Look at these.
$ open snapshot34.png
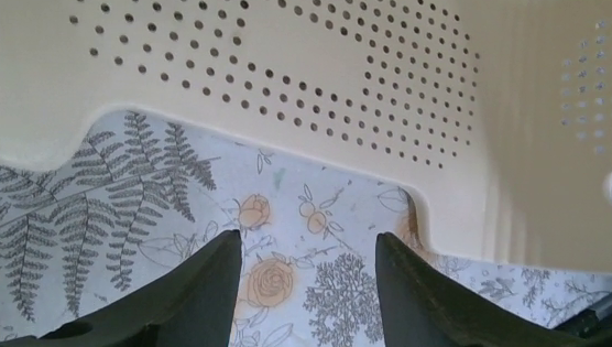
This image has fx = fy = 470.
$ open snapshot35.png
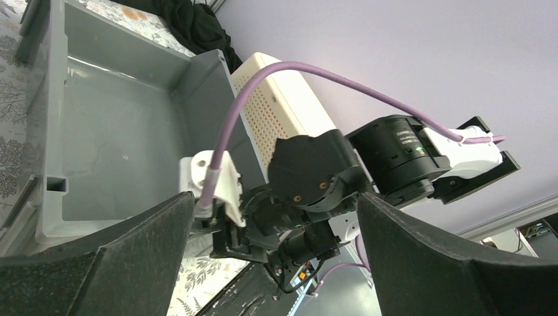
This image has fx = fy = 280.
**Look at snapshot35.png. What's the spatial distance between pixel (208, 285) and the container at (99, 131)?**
314 mm

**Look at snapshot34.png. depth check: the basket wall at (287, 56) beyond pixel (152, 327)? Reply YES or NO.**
YES

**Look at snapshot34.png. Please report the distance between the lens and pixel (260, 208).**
255 mm

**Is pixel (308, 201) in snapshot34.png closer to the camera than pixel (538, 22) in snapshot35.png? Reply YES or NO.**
YES

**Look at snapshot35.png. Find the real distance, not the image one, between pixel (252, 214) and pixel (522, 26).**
789 mm

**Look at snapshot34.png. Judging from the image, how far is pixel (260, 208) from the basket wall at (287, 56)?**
85 mm

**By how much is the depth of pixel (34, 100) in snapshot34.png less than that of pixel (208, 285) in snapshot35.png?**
260 mm

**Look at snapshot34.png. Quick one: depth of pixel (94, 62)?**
215 mm

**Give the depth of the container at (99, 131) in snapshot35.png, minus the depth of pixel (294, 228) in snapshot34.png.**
205 mm

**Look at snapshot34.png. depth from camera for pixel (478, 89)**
325 mm

